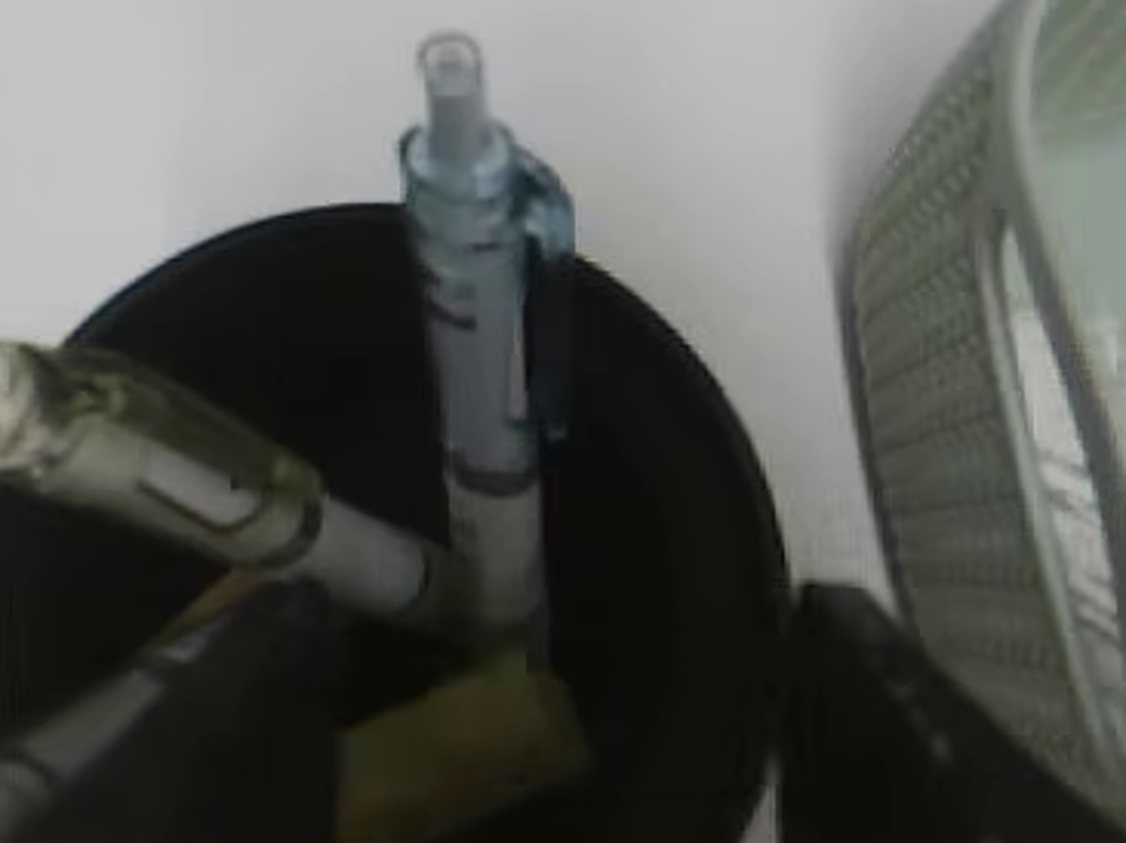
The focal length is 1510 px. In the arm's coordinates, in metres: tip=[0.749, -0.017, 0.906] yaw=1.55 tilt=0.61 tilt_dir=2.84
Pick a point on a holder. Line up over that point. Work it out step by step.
Holder: at (749, 496)
Going straight down, the gripper lands at: (438, 686)
Offset right in the image ≈ 0.028 m
Offset up in the image ≈ 0.022 m
Image right, in the arm's axes = (cos(yaw), sin(yaw)) = (cos(1.55), sin(1.55)) = (0.021, 1.000)
Image up, in the arm's axes = (-sin(yaw), cos(yaw)) = (-1.000, 0.021)
Move = offset right × image right + offset up × image up = 0.028 × (0.021, 1.000) + 0.022 × (-1.000, 0.021) = (-0.021, 0.028) m
New position = tip + move = (0.749, -0.017) + (-0.021, 0.028) = (0.728, 0.011) m
Distance to move = √((-0.021)² + 0.028²) = 0.035 m
Lined up already (within 0.02 m)? 0.035 ≥ 0.02, so no
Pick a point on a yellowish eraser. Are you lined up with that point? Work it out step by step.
Yellowish eraser: at (450, 746)
Going straight down, the gripper lands at: (438, 686)
Offset right in the image ≈ 0.001 m
Offset up in the image ≈ -0.007 m
Image right, in the arm's axes = (cos(yaw), sin(yaw)) = (cos(1.55), sin(1.55)) = (0.021, 1.000)
Image up, in the arm's axes = (-sin(yaw), cos(yaw)) = (-1.000, 0.021)
Move = offset right × image right + offset up × image up = 0.001 × (0.021, 1.000) + (-0.007) × (-1.000, 0.021) = (0.007, 0.001) m
New position = tip + move = (0.749, -0.017) + (0.007, 0.001) = (0.756, -0.016) m
Distance to move = √(0.007² + 0.001²) = 0.007 m
Lined up (within 0.02 m)? 0.007 < 0.02, so yes
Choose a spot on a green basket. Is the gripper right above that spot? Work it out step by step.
Green basket: at (958, 376)
Going straight down, the gripper lands at: (438, 686)
Offset right in the image ≈ 0.070 m
Offset up in the image ≈ 0.041 m
Image right, in the arm's axes = (cos(yaw), sin(yaw)) = (cos(1.55), sin(1.55)) = (0.021, 1.000)
Image up, in the arm's axes = (-sin(yaw), cos(yaw)) = (-1.000, 0.021)
Move = offset right × image right + offset up × image up = 0.070 × (0.021, 1.000) + 0.041 × (-1.000, 0.021) = (-0.040, 0.071) m
New position = tip + move = (0.749, -0.017) + (-0.040, 0.071) = (0.709, 0.054) m
Distance to move = √((-0.040)² + 0.071²) = 0.081 m
Lined up (within 0.02 m)? 0.081 ≥ 0.02, so no
